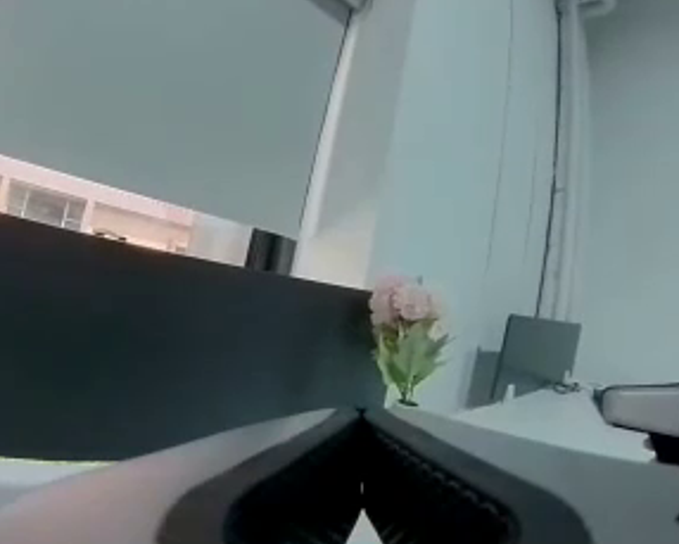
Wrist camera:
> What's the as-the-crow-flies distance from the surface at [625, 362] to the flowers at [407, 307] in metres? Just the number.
1.458
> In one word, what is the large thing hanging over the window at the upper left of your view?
Shade
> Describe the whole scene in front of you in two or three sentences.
My gripper's jaws fill the bottom of the view, and beyond them is a bunch of pink flowers with green leaves beside a dark panel. Behind the panel is a window with a grey shade pulled most of the way down, with part of a building visible below it. On the right are a white surface, a flat dark screen-like panel and pale walls with pipes running up them.
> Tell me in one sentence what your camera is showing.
My gripper's jaws are in front of a white surface, with pink flowers, a dark panel and a window with a lowered shade beyond them.
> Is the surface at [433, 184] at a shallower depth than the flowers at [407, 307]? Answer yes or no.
no
